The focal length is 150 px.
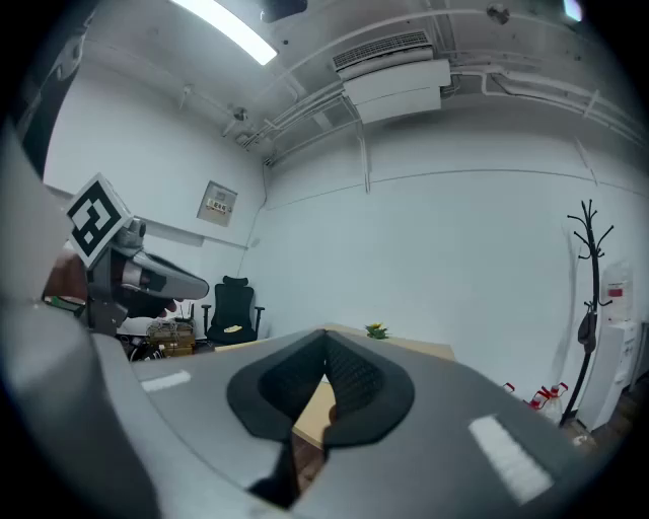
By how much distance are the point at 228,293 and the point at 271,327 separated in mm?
709

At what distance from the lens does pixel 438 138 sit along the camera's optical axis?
41.41 inches

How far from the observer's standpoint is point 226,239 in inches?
78.81

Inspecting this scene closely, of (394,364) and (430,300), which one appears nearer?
(394,364)

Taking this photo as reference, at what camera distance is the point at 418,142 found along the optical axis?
116.7 cm

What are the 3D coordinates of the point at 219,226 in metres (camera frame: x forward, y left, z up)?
(1.910, 1.501, 0.394)

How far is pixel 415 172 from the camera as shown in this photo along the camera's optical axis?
3.781ft

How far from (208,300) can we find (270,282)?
2.951ft

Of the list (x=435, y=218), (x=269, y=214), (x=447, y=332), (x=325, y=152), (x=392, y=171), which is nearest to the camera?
(x=447, y=332)

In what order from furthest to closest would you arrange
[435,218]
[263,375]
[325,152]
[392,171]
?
[325,152]
[392,171]
[435,218]
[263,375]

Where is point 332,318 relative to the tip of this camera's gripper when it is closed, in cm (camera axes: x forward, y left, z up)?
(123.4, -6.8, -53.8)

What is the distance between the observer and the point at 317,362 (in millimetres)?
94

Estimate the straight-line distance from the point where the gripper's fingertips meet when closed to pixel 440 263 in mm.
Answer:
1168

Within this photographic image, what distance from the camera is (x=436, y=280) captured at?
0.933 meters

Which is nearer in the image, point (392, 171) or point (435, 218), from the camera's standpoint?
point (435, 218)

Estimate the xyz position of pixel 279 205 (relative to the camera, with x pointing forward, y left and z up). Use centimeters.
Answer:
(218.0, 68.7, 73.3)

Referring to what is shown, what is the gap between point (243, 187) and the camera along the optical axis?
218.3 cm

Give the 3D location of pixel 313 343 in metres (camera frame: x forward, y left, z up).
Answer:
(0.091, 0.007, -0.057)

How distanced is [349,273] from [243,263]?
1.713 metres

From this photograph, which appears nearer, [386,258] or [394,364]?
[394,364]

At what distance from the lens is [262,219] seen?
237.1cm

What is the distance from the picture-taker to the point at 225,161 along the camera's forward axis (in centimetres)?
187.6

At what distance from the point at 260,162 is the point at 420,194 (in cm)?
259.5

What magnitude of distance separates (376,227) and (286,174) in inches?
70.34

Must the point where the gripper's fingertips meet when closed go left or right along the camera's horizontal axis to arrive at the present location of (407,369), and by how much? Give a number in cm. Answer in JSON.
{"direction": "right", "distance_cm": 4.4}

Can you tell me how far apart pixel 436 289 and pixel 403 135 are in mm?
1536

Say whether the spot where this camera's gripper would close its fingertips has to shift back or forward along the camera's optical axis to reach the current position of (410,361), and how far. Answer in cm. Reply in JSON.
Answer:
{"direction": "back", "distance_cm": 4.5}
